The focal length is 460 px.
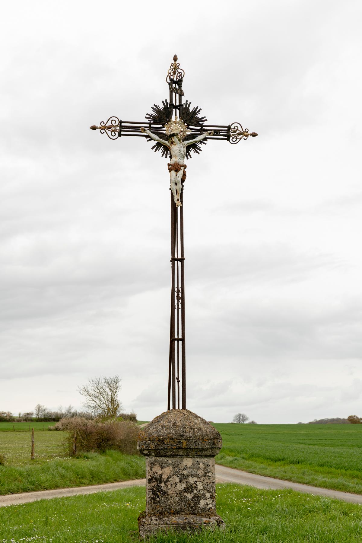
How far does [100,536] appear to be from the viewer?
5617 mm

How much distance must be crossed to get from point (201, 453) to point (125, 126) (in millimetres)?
5843

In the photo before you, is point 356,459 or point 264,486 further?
point 356,459

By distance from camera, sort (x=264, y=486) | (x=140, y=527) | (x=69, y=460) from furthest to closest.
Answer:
1. (x=69, y=460)
2. (x=264, y=486)
3. (x=140, y=527)

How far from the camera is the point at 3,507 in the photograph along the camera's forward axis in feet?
31.6

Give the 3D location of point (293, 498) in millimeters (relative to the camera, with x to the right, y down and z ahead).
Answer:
(2084, 4203, 8500)

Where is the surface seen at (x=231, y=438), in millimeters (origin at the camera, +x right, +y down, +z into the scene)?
(4538, 15023, 41281)

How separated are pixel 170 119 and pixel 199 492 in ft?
20.6

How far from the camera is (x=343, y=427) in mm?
67312

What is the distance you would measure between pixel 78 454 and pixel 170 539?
659 inches

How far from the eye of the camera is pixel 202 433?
589 centimetres

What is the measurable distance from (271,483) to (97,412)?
19457 mm

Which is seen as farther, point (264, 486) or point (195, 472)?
point (264, 486)

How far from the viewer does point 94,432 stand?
2138 cm

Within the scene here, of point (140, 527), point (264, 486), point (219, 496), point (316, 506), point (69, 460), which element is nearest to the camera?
point (140, 527)

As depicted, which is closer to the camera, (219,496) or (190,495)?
(190,495)

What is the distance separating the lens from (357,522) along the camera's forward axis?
235 inches

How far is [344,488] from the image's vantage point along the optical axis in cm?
1488

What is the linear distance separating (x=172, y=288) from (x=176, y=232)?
1002 mm

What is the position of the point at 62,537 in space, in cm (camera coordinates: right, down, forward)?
(-148, 334, 577)

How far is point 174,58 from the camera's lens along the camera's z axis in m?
8.89

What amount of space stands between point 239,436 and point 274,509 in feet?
131

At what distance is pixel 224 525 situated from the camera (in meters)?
5.69
